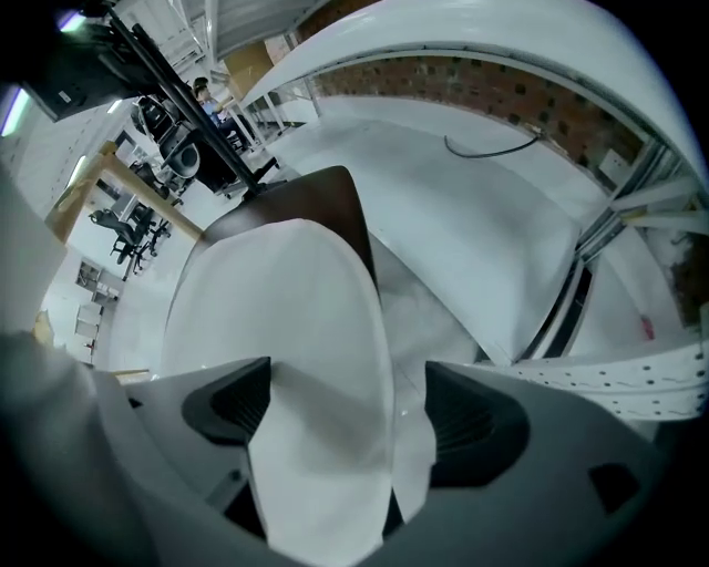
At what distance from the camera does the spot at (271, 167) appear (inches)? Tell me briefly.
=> The spot at (271, 167) appears at a camera distance of 46.4 in.
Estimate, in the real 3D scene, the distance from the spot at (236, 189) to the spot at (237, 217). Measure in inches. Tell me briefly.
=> The distance separating the spot at (236, 189) and the spot at (237, 217) is roughly 53.6 in.
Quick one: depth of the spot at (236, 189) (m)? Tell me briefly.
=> The spot at (236, 189) sits 1.157 m from the camera.
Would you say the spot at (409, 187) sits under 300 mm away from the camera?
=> No.
